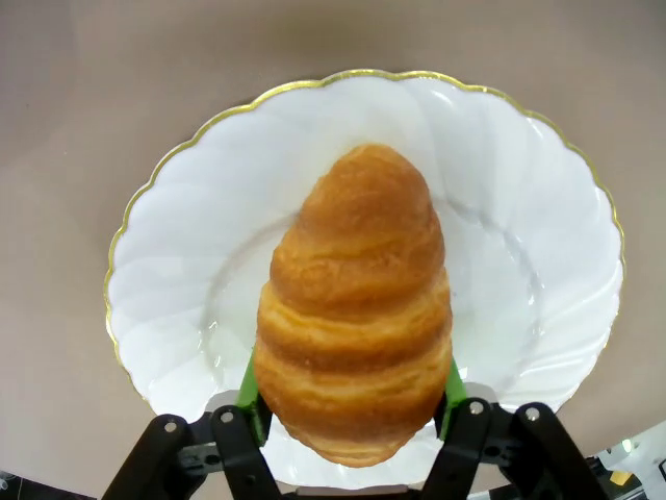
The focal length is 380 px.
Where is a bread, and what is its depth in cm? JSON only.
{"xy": [355, 314], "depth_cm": 9.2}
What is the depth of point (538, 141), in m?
0.100
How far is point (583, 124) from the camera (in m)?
0.109
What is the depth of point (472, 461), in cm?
7.8
